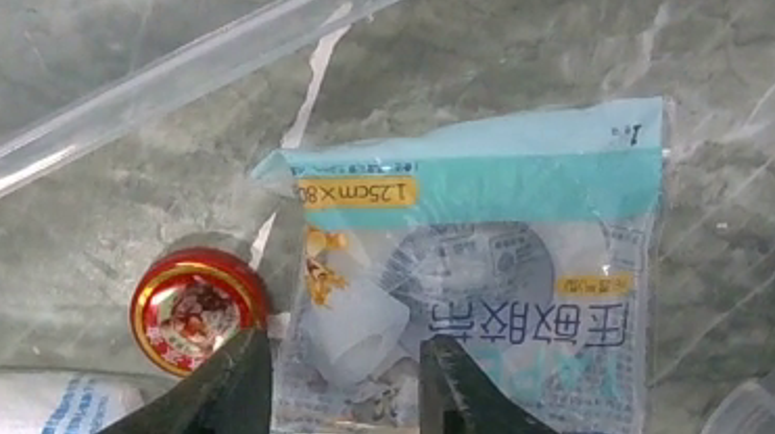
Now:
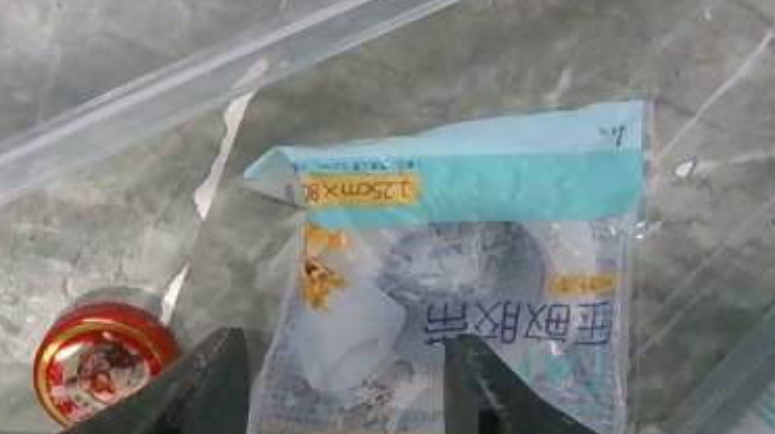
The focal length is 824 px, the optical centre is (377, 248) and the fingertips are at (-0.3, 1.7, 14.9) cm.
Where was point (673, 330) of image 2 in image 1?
out of view
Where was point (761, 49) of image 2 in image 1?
out of view
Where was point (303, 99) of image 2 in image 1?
[389, 42]
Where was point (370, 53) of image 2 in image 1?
out of view
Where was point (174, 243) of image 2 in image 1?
[262, 189]
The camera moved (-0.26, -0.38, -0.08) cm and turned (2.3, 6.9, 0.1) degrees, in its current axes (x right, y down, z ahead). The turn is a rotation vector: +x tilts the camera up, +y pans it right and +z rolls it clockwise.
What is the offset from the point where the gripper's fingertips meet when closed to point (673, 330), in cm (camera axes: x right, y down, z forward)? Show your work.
Match in image 1: out of view, so can't triangulate
Depth by eye ≈ 17.1 cm
Right of the camera = (x - centre x) × depth / focal length = (673 - 377) × 17.1 / 824 = 6.1 cm
Down from the camera = (y - centre y) × depth / focal length = (330 - 248) × 17.1 / 824 = 1.7 cm
From the fingertips = (right, down, depth) - fingertips = (6.1, 1.7, 17.1) - (-0.3, 1.7, 14.9) = (6.4, 0.0, 2.2) cm
If I closed now, would that point be between the fingertips? no
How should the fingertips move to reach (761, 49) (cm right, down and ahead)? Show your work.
Match in image 1: out of view, so can't triangulate
Depth by eye ≈ 15.5 cm
Right of the camera = (x - centre x) × depth / focal length = (761 - 377) × 15.5 / 824 = 7.2 cm
Down from the camera = (y - centre y) × depth / focal length = (49 - 248) × 15.5 / 824 = -3.7 cm
From the fingertips = (right, down, depth) - fingertips = (7.2, -3.7, 15.5) - (-0.3, 1.7, 14.9) = (7.5, -5.4, 0.6) cm
If I closed now, would that point be between the fingertips? no
